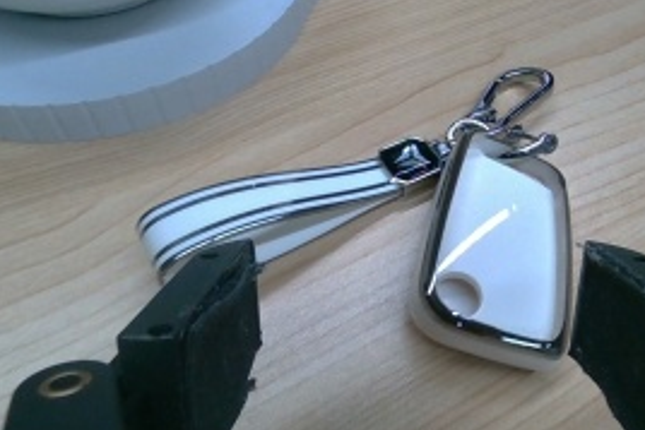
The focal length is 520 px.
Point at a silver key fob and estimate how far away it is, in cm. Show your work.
Location: (489, 308)
Endpoints: (430, 234), (569, 265)
Apparent size = √((569 − 430)² + (265 − 234)²) = 142 px
Actual size ≈ 3.9 cm
Distance from the camera = focal length × actual size / apparent size = 520 × 3.9 / 142 = 14.3 cm
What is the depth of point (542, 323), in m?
0.130
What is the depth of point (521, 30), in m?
0.213
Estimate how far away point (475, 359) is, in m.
0.137
